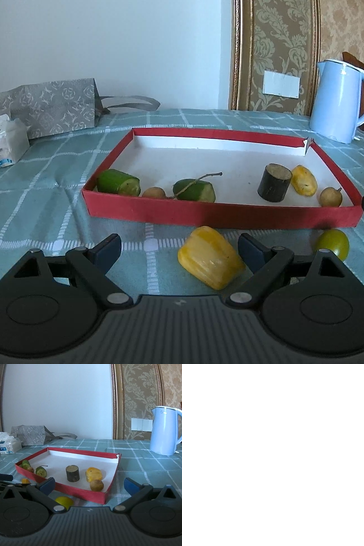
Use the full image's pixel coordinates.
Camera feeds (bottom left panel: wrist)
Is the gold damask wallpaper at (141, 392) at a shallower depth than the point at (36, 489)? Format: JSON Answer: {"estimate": false}
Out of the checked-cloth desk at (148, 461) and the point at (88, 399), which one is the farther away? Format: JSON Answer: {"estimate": "point at (88, 399)"}
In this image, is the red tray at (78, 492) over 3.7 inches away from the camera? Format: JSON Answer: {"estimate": true}
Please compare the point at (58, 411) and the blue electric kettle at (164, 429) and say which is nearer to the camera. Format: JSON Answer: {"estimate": "blue electric kettle at (164, 429)"}
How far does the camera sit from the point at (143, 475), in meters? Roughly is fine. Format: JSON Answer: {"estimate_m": 0.28}
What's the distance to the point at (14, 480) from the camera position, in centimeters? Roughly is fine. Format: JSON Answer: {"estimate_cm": 26}
